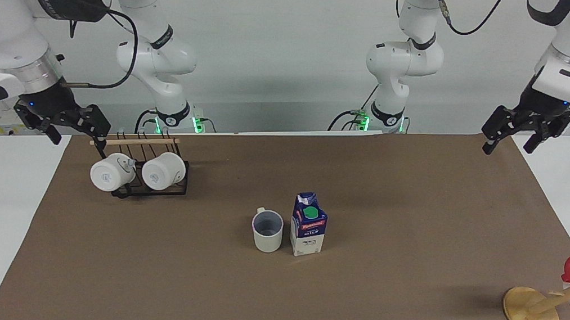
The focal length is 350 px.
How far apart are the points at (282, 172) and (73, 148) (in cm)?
72.1
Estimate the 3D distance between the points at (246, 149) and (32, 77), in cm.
73.9
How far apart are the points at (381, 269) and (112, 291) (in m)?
0.717
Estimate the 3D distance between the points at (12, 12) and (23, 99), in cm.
14.3
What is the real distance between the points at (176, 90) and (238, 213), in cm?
51.4
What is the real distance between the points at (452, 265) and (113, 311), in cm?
90.4
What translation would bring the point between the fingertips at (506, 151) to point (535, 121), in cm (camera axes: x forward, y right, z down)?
-7.5, 0.5, -4.4
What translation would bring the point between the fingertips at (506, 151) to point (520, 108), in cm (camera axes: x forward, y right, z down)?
-9.0, -3.2, -6.4
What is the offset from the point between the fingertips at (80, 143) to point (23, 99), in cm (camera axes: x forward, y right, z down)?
-14.9, -0.2, -4.4
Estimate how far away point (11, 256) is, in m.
0.948
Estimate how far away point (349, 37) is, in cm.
161.4
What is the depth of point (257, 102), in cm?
188.8
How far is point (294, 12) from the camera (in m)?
1.506
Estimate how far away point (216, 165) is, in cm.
116.1
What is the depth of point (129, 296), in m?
0.891
